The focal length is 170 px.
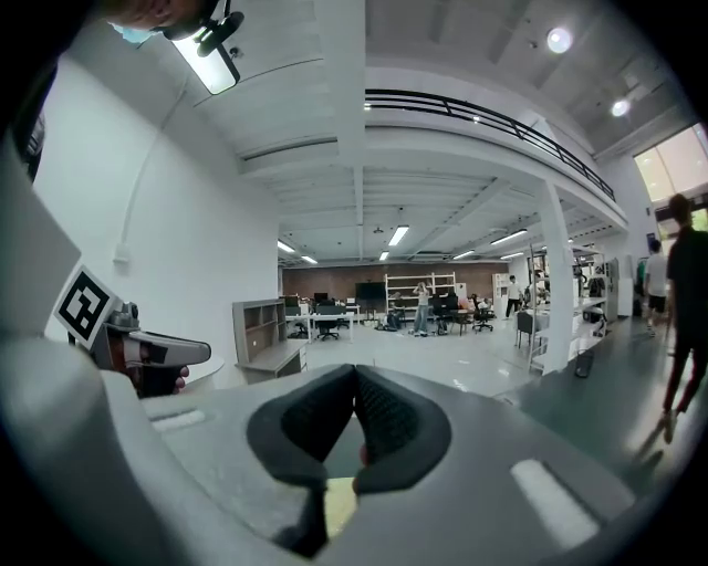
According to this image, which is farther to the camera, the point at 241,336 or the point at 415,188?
the point at 415,188

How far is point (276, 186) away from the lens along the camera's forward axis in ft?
6.545

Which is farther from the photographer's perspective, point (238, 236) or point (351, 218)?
point (351, 218)

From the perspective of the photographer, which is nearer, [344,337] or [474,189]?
[474,189]

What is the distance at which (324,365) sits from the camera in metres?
2.881

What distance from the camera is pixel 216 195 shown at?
112.2cm

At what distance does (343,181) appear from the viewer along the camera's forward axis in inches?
81.01

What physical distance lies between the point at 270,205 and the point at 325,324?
3.340 metres

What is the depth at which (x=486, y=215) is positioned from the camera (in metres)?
2.818

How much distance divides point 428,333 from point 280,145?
5171mm

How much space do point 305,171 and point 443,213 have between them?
105.20 inches

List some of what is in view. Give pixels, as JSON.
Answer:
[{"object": "person", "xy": [685, 311]}]

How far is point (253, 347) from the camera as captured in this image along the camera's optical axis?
1.625 m

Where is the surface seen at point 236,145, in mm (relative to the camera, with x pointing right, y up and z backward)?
(-1187, 1368, -1161)

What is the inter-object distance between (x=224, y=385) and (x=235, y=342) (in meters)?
0.416

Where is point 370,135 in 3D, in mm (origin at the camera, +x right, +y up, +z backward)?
(133, 1340, -1223)

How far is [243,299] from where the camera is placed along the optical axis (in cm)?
156.0

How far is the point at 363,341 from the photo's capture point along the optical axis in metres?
4.311
